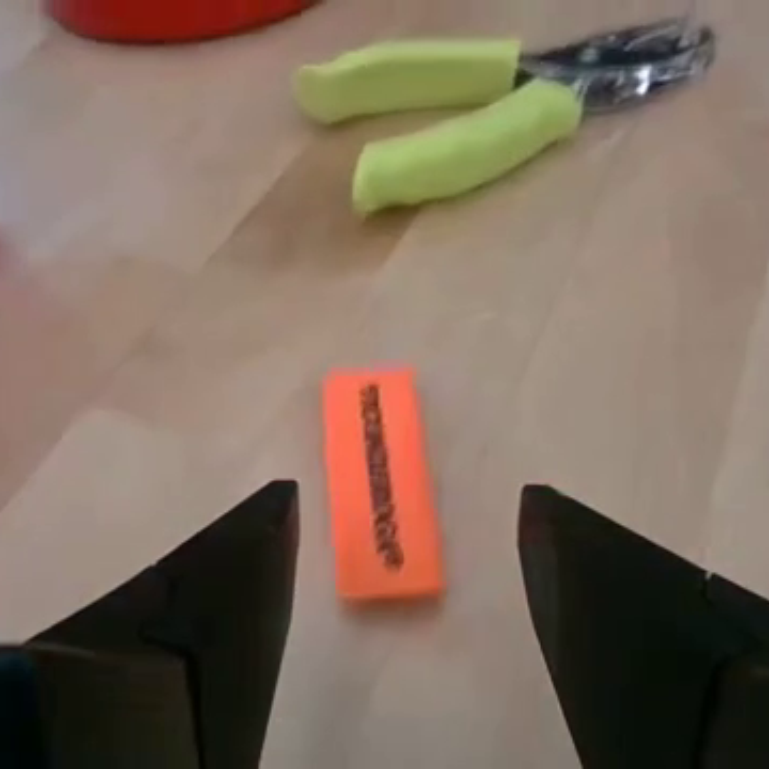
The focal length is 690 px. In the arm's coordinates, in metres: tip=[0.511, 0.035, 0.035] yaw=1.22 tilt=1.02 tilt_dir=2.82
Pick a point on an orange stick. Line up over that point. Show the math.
Orange stick: pixel (381, 483)
Where the gripper would land: (404, 582)
Gap right in the image ~ -0.003 m
Gap up in the image ~ 0.021 m
Image right, in the arm's axes = (cos(yaw), sin(yaw)) = (cos(1.22), sin(1.22)) = (0.344, 0.939)
Image up, in the arm's axes = (-sin(yaw), cos(yaw)) = (-0.939, 0.344)
Move = gap right * image right + gap up * image up = -0.003 * (0.344, 0.939) + 0.021 * (-0.939, 0.344) = (-0.021, 0.004) m
Goal = tip + move = (0.511, 0.035) + (-0.021, 0.004) = (0.490, 0.039) m
Length of the move = sqrt((-0.021)**2 + 0.004**2) = 0.021 m
Already lined up (within 0.02 m)? 0.021 >= 0.02, so no
